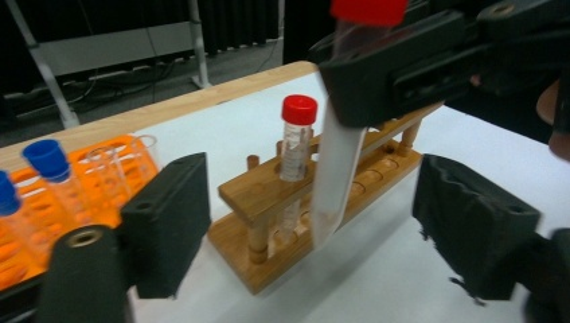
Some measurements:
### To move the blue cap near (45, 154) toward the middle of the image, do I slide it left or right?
right

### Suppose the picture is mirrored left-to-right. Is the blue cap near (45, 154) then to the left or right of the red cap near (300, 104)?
right

